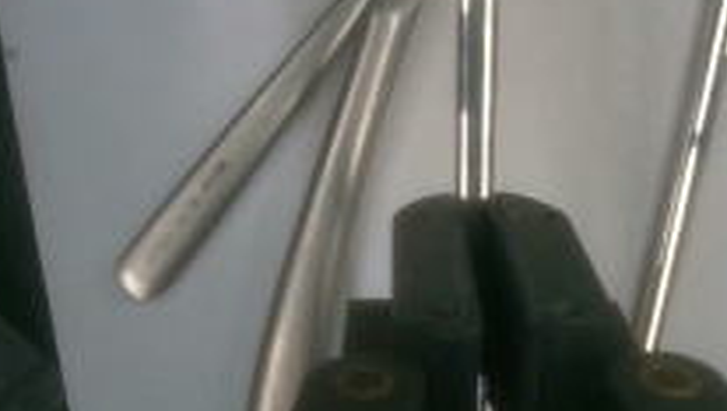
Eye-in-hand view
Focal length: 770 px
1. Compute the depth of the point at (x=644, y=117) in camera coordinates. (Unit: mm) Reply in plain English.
From the lens, the point at (x=644, y=117) is about 181 mm away.
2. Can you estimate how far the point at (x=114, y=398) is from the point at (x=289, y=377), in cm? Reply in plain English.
The straight-line distance between the point at (x=289, y=377) and the point at (x=114, y=398) is 4 cm.
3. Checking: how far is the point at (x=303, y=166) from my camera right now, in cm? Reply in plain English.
The point at (x=303, y=166) lies at roughly 18 cm from the camera.
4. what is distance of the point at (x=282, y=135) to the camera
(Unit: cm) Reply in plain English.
The depth of the point at (x=282, y=135) is 18 cm.
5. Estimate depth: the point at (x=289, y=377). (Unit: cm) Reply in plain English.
Relative to the camera, the point at (x=289, y=377) sits at a depth of 18 cm.
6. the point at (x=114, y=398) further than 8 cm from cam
Yes
